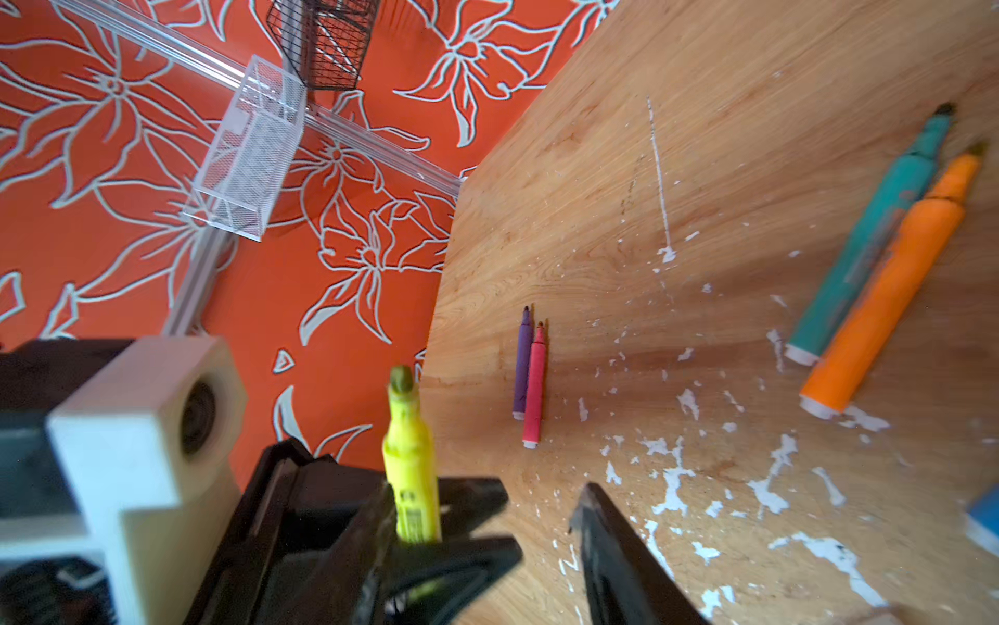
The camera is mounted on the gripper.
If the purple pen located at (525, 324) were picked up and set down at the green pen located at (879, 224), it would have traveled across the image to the right.
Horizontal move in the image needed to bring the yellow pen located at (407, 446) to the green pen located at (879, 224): right.
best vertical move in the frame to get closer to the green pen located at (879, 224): up
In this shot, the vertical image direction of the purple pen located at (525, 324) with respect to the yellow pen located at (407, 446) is up.
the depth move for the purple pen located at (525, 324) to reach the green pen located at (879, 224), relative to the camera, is closer
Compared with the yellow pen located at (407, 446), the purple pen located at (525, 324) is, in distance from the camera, farther.
